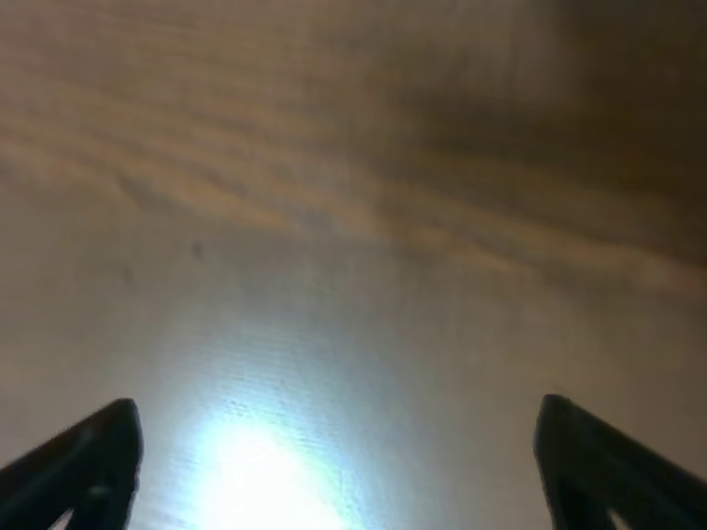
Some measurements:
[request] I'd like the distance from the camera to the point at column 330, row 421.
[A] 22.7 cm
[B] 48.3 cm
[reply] A
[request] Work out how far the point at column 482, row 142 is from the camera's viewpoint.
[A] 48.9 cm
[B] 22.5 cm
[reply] B
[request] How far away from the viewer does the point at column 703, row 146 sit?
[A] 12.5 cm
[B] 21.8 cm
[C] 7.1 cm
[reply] B
